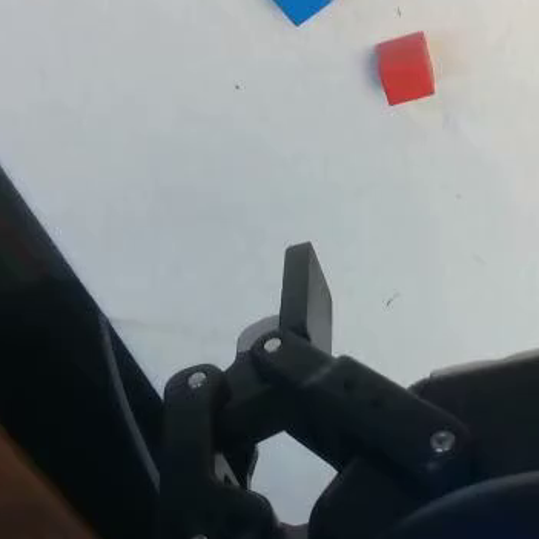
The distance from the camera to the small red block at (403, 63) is 56 cm.
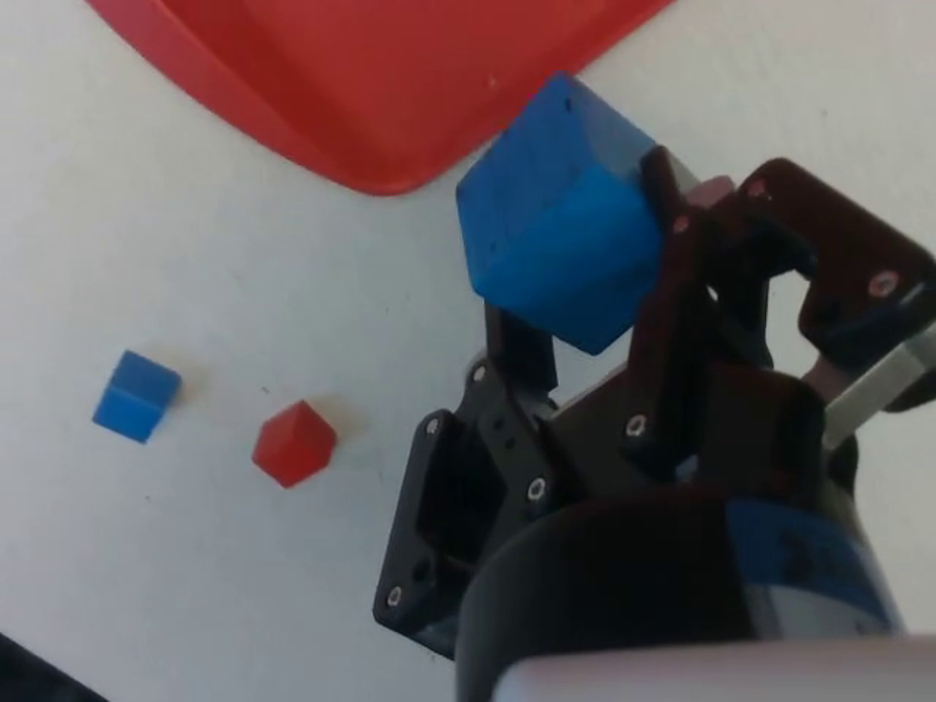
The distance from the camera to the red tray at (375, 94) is 37 cm.
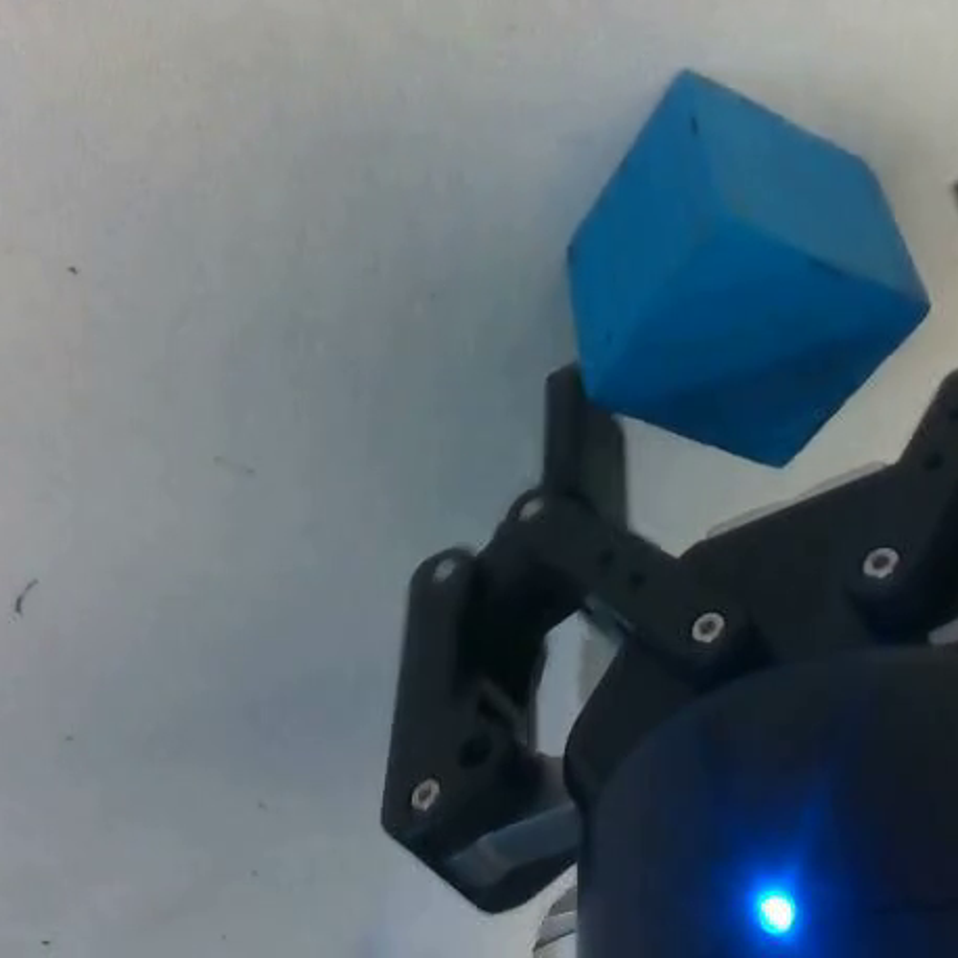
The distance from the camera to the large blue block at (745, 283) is 23 cm.
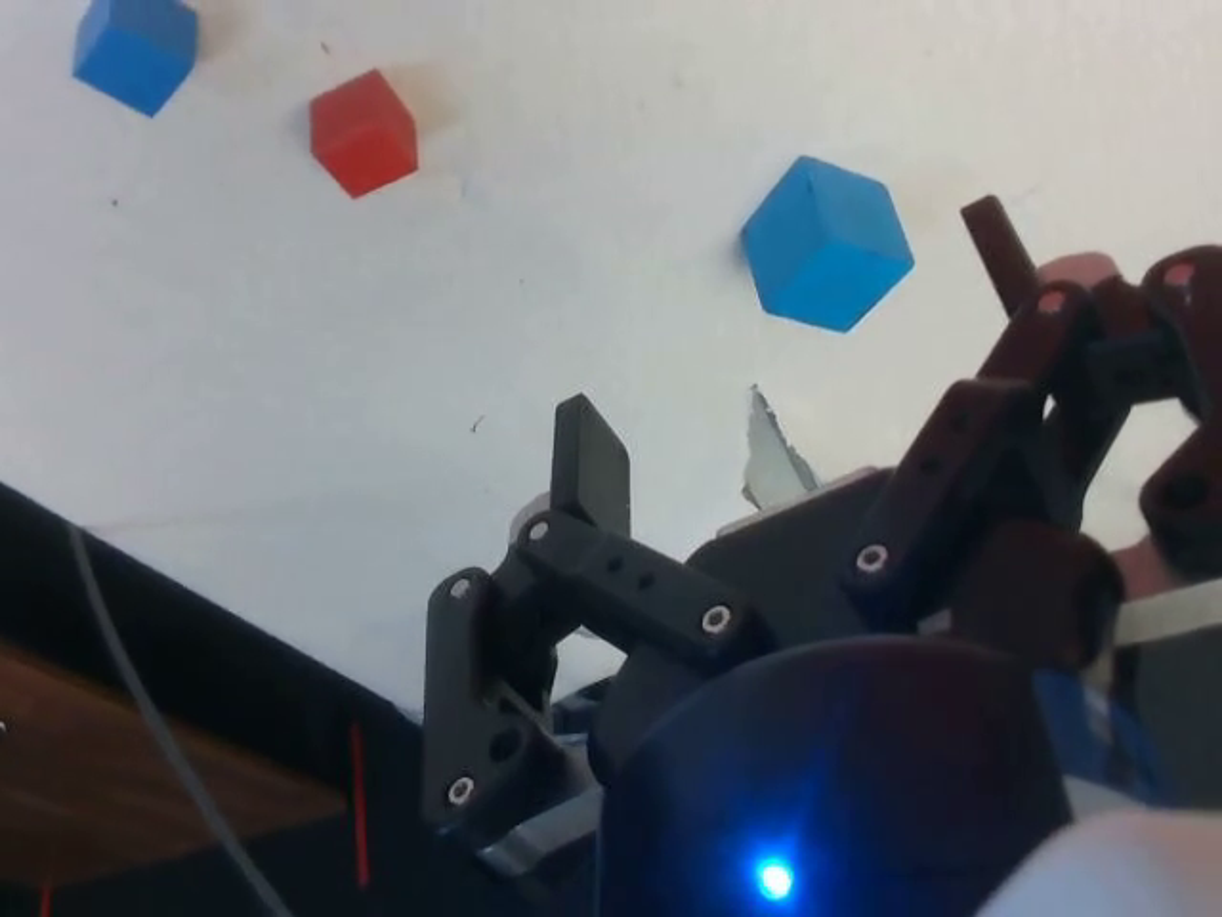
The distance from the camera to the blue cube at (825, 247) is 48 cm.
